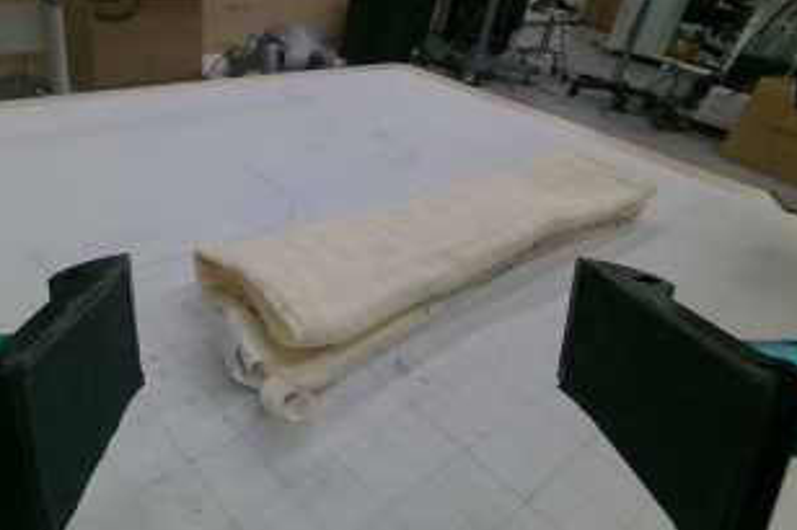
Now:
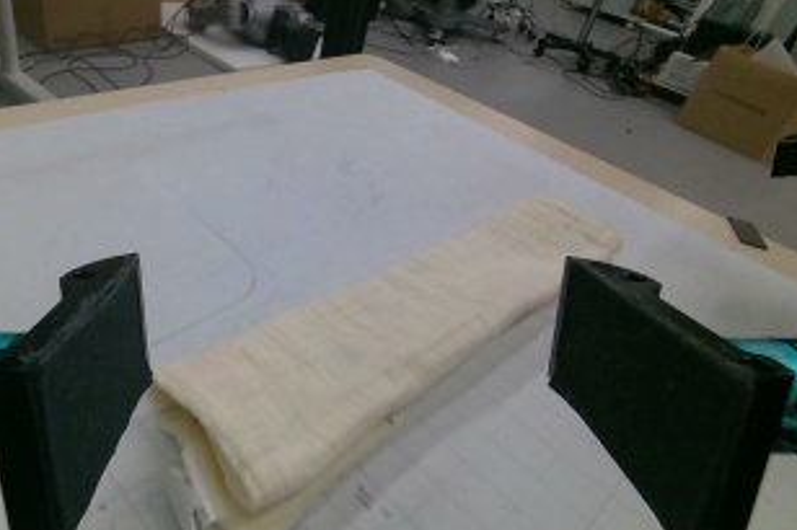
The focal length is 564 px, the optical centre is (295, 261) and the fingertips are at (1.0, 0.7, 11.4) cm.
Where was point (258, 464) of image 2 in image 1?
[300, 309]
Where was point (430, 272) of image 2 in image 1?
[463, 200]
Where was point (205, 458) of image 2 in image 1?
[249, 318]
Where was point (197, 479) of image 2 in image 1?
[242, 331]
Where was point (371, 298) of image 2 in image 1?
[406, 214]
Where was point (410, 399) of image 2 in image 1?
[444, 287]
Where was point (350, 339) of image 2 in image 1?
[386, 240]
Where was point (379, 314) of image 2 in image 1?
[413, 224]
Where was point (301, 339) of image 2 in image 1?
[339, 238]
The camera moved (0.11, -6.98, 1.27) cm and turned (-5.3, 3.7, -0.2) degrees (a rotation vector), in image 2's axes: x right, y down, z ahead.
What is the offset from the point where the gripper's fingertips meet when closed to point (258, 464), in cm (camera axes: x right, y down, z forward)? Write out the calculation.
Match in image 1: (300, 309)
Lens distortion: small
Without the rotation = (300, 309) rotated by (5.3, -3.7, 0.2) degrees = (263, 257)
Disparity in y = 257 - 464 = -207 px
Pixels from centre = 257 - 261 = -4 px
Depth = (focal length * move down - pixels from centre * move ahead) / disparity = (564 * (-6.98) - (-4) * 1.27) / (-207) = (-3936.72 - (-5.08)) / (-207) = -3931.64 / (-207) = 19.0 cm
Right of the camera = (x - centre x) * depth / focal length = (258 - 295) * 19.0 / 564 = -1.2 cm
Down from the camera = (y - centre y) * depth / focal length = (464 - 261) * 19.0 / 564 = 6.8 cm
From the fingertips = (right, down, depth) - fingertips = (-1.2, 6.8, 19.0) - (1.0, 0.7, 11.4) = (-2.2, 6.1, 7.6) cm
Is that point where the fingertips would close? no
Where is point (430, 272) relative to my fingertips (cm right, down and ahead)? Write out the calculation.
Match in image 1: (463, 200)
Lens distortion: small
Without the rotation = (463, 200) rotated by (5.3, -3.7, 0.2) degrees = (426, 149)
Disparity in y = 149 - 272 = -123 px
Pixels from centre = 149 - 261 = -112 px
Depth = (focal length * move down - pixels from centre * move ahead) / disparity = (564 * (-6.98) - (-112) * 1.27) / (-123) = (-3936.72 - (-142.24)) / (-123) = -3794.48 / (-123) = 30.8 cm
Right of the camera = (x - centre x) * depth / focal length = (430 - 295) * 30.8 / 564 = 7.4 cm
Down from the camera = (y - centre y) * depth / focal length = (272 - 261) * 30.8 / 564 = 0.6 cm
From the fingertips = (right, down, depth) - fingertips = (7.4, 0.6, 30.8) - (1.0, 0.7, 11.4) = (6.4, -0.1, 19.4) cm
Is that point where the fingertips would close? no
